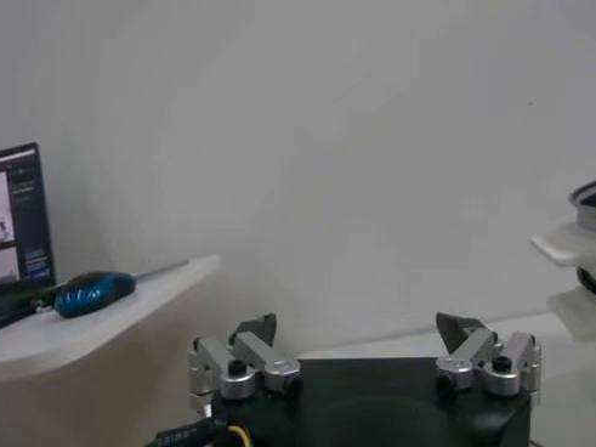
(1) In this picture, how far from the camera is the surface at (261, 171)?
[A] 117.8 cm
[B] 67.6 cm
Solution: B
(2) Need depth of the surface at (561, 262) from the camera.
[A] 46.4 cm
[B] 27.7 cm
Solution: B
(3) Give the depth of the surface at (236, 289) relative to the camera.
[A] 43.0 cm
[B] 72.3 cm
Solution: B
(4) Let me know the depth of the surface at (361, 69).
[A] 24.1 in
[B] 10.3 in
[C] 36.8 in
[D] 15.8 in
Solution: A
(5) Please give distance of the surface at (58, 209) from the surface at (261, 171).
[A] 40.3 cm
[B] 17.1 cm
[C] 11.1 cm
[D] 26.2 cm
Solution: A
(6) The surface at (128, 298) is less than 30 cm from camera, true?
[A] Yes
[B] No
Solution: B
